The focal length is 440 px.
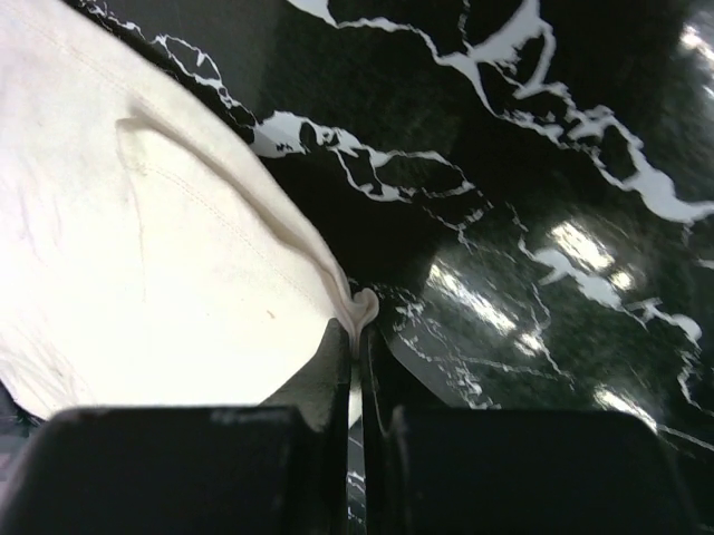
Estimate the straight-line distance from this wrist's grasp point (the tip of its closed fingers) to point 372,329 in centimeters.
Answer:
2.0

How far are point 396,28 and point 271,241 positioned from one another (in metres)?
0.09

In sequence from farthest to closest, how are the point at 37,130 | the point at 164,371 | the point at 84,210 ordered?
the point at 164,371, the point at 84,210, the point at 37,130

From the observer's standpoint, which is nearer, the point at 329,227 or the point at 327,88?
the point at 327,88

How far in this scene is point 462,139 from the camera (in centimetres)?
12.2

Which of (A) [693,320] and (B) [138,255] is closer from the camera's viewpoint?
(A) [693,320]

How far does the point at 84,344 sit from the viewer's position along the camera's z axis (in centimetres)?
33.5

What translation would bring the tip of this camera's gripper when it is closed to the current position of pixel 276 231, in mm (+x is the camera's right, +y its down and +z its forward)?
(-31, -35, 18)

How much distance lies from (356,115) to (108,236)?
0.16m

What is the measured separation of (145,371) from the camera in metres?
0.31

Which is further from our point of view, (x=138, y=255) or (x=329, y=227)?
(x=138, y=255)

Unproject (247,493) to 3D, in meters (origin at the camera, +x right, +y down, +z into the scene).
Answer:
(-0.008, 0.015, 0.030)

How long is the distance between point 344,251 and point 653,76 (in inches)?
4.24

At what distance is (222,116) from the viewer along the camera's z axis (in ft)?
0.50

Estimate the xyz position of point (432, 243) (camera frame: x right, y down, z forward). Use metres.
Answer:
(0.024, -0.010, 0.148)

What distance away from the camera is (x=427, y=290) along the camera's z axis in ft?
0.53

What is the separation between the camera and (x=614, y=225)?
0.12 m

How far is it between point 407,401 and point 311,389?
19 mm

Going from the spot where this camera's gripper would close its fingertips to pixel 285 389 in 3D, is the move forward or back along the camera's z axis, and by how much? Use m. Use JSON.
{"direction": "back", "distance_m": 0.063}

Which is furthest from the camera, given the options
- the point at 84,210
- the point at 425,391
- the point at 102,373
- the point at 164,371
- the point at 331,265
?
the point at 102,373

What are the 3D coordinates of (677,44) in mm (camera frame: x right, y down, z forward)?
(66, -47, 90)

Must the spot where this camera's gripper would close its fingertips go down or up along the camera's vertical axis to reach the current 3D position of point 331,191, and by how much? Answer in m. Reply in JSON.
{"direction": "up", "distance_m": 0.048}

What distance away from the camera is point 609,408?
0.16 m

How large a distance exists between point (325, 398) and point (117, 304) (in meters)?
0.23

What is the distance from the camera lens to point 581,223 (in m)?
0.12

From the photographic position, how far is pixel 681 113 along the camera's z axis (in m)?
0.10
